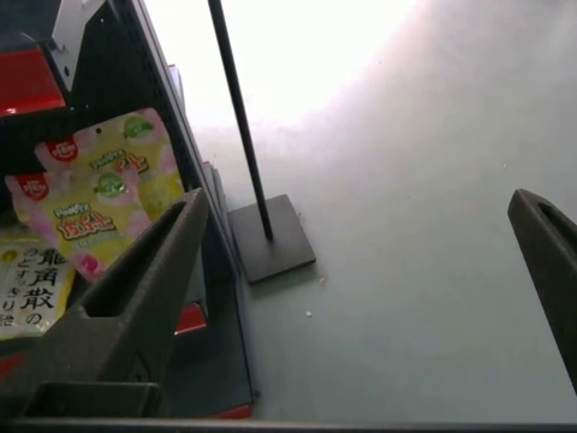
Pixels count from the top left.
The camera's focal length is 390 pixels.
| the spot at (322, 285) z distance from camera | 121.8 cm. |
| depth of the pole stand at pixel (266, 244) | 128.2 cm. |
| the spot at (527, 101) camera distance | 167.7 cm. |
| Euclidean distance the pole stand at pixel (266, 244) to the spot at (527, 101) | 133.7 cm. |
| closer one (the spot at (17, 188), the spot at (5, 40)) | The spot at (5, 40). |
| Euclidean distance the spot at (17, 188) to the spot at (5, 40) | 31.7 cm. |
